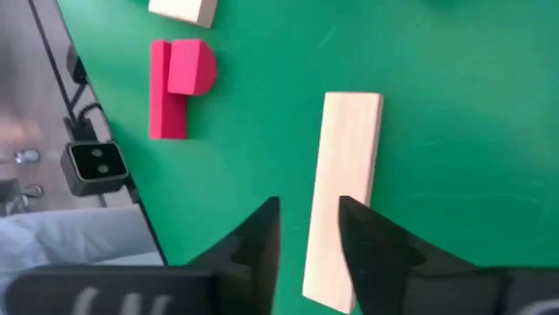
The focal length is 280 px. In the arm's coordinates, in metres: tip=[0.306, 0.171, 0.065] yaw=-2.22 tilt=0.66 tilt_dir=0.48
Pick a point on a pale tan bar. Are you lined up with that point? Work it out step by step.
Pale tan bar: pixel (349, 166)
Going straight down, the gripper lands at: (360, 185)
Error right in the picture: about -0.006 m
Error up in the picture: about 0.010 m
Picture right, in the arm's axes = (cos(yaw), sin(yaw)) = (cos(-2.22), sin(-2.22)) = (-0.605, -0.797)
Picture up, in the arm's axes = (-sin(yaw), cos(yaw)) = (0.797, -0.605)
Move = error right * picture right + error up * picture up = -0.006 * (-0.605, -0.797) + 0.010 * (0.797, -0.605) = (0.012, -0.001) m
New position = tip + move = (0.306, 0.171) + (0.012, -0.001) = (0.318, 0.170) m
Length of the move = sqrt(0.012^2 + (-0.001)^2) = 0.012 m
Lined up (within 0.02 m)? 0.012 < 0.02, so yes
